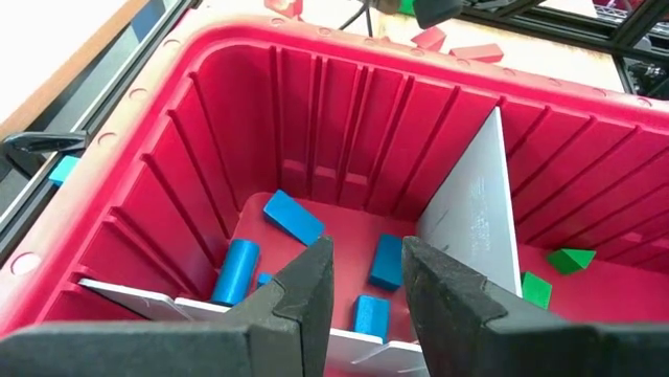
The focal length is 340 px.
the small blue cylindrical block located at x=240, y=262 left or right of hand: Left.
claw alignment to the green block located at x=570, y=261: Right by 0.236 metres; down by 0.135 metres.
the small blue cylindrical block located at x=240, y=262 distance from lens: 0.312 metres.
